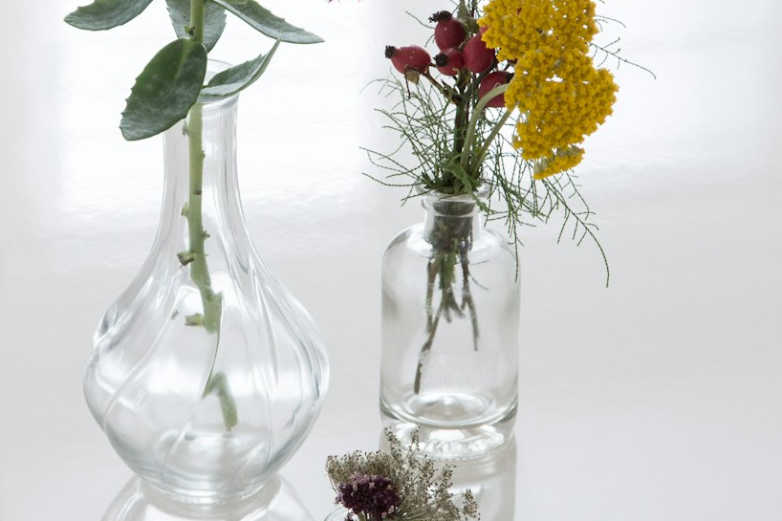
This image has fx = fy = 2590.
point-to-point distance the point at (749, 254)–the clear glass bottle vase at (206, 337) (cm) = 40
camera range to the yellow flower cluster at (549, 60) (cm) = 109
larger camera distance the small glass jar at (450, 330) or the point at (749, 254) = point at (749, 254)
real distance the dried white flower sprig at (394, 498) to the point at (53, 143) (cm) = 48
